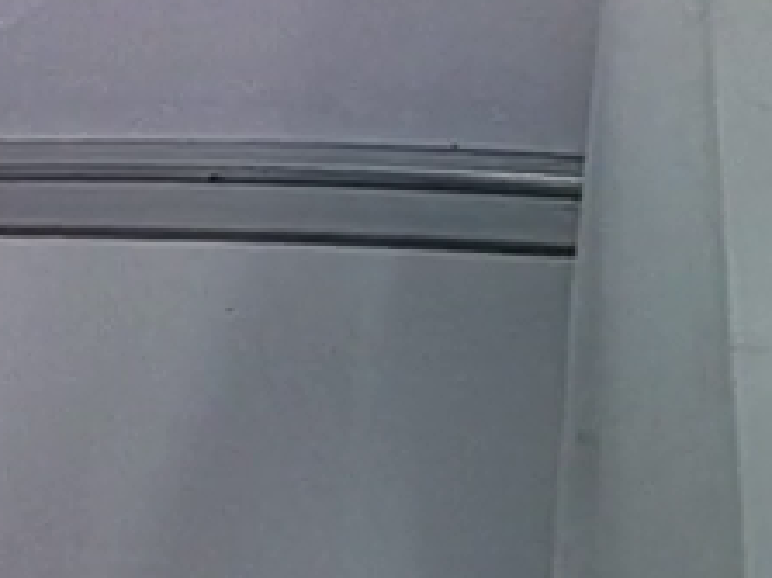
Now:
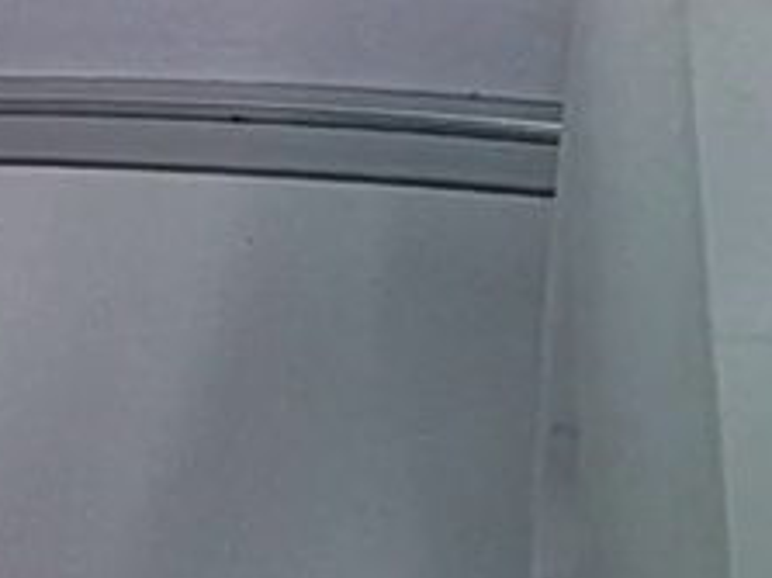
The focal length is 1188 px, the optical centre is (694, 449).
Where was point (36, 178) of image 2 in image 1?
[14, 247]
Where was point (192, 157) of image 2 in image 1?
[171, 222]
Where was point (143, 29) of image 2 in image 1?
[118, 91]
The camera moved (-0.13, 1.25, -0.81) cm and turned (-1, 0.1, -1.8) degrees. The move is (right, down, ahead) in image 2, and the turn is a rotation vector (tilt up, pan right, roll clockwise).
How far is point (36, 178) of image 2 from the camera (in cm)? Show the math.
In image 1: (14, 247)
Lens distortion: too large to triangulate
Estimated depth ≈ 37.2 cm
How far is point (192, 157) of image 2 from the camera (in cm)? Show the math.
In image 1: (171, 222)
Lens distortion: too large to triangulate
Estimated depth ≈ 38.8 cm
